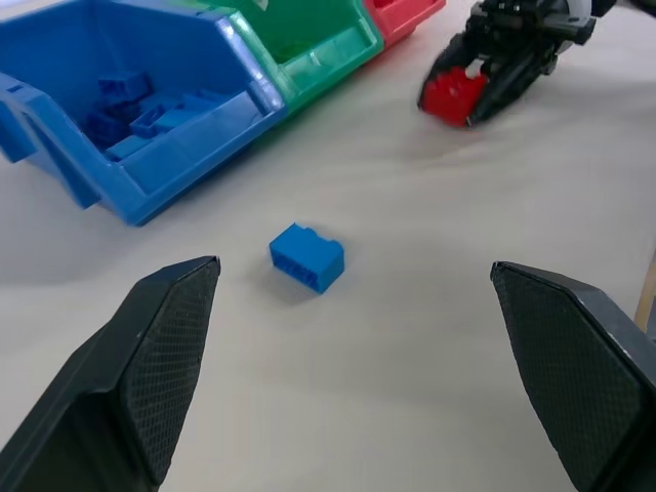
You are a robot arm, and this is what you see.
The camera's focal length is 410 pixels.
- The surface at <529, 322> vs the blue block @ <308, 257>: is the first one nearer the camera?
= yes
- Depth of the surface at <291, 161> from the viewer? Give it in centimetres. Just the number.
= 27.4
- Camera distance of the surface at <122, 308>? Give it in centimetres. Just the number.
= 6.9
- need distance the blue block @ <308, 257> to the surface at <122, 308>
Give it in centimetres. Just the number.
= 12.3
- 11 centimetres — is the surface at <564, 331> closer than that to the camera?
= yes
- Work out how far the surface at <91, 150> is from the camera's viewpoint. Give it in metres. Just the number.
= 0.202
